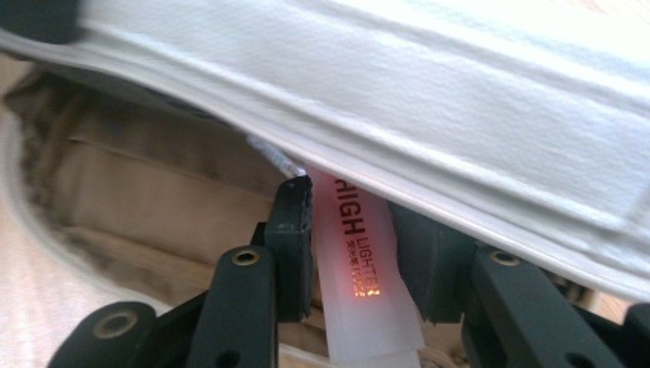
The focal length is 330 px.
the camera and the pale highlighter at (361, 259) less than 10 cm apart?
yes
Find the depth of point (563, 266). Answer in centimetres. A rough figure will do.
7 cm
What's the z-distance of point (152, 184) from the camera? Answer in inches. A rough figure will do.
5 in
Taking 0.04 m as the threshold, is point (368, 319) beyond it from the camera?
yes
